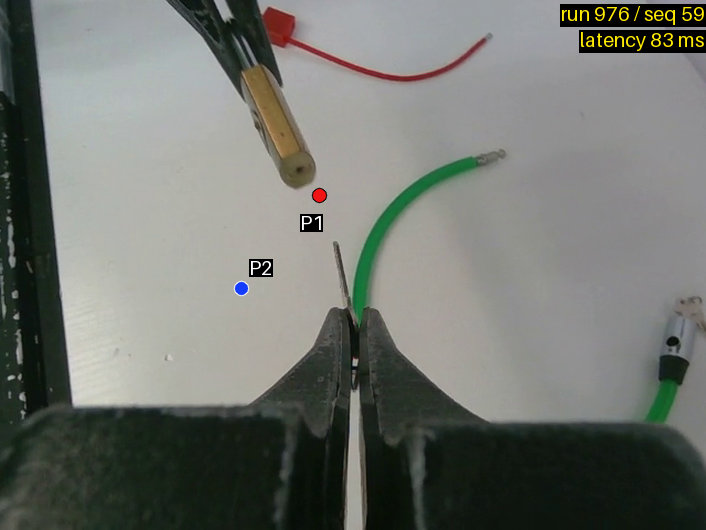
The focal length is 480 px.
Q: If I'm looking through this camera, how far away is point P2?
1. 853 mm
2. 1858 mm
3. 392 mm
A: 3.
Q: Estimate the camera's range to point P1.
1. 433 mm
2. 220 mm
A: 1.
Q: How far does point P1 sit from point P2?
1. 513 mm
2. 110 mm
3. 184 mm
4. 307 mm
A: 2.
